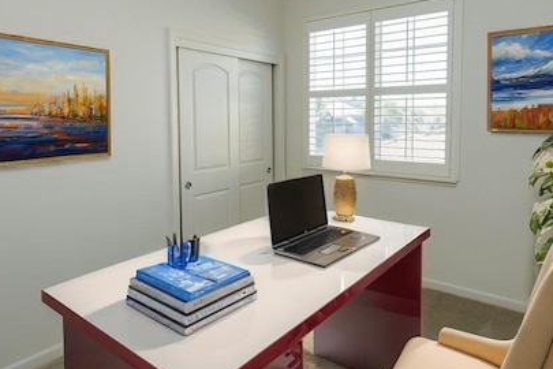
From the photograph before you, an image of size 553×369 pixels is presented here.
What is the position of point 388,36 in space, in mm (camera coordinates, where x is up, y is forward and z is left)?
(1261, 3068, -954)

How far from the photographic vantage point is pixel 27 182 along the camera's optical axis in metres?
2.39

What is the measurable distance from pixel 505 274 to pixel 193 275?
241cm

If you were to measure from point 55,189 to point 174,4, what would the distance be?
1493 mm

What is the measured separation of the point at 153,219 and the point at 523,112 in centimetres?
274

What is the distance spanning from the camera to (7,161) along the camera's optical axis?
2.29 metres

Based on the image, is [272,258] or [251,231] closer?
[272,258]

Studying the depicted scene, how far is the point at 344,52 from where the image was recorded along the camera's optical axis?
11.1 ft

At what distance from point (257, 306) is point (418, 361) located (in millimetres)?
686

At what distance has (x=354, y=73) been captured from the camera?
10.9 ft

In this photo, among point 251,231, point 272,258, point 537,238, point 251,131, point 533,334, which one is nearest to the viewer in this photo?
point 533,334

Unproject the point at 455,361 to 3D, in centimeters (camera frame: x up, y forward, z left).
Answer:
(-67, 146, -69)

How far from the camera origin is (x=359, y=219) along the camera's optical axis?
2255 mm

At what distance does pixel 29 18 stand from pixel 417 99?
2593mm

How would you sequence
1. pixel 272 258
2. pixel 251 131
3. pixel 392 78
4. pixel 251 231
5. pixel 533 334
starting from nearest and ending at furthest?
pixel 533 334 < pixel 272 258 < pixel 251 231 < pixel 392 78 < pixel 251 131

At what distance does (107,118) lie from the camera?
2642mm

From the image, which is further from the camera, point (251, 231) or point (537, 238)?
point (537, 238)

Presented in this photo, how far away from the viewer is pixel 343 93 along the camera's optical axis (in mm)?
3436

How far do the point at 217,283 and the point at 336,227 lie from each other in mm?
965

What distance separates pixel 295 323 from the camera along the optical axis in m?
1.20

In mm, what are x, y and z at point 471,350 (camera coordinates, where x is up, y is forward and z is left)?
(-646, 1486, -768)

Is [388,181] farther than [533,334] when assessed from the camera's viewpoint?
Yes

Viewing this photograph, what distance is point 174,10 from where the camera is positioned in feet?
9.47
